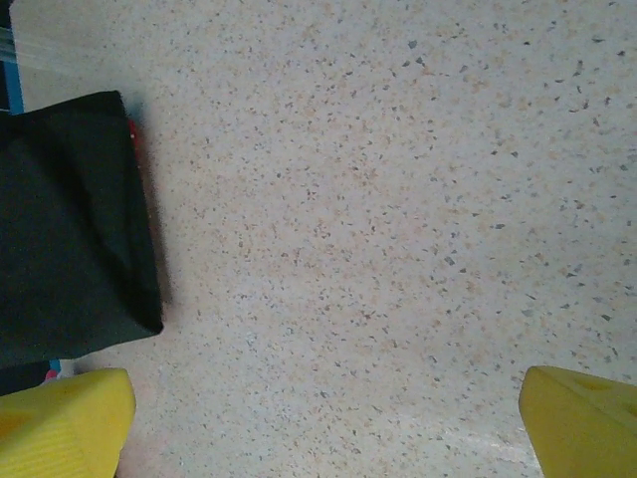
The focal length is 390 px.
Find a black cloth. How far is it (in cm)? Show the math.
Position in the image: (81, 289)
Endpoints: (49, 107), (83, 354)
Span in the image = sqrt((83 - 49)^2 + (354 - 107)^2) = 249 px
Real span: about 21.4 cm
Distance = focal length * real span / span in the image = 390 * 21.4 / 249 = 33.5 cm
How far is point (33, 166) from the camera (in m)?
0.30
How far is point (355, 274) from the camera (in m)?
0.22
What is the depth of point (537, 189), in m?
0.16
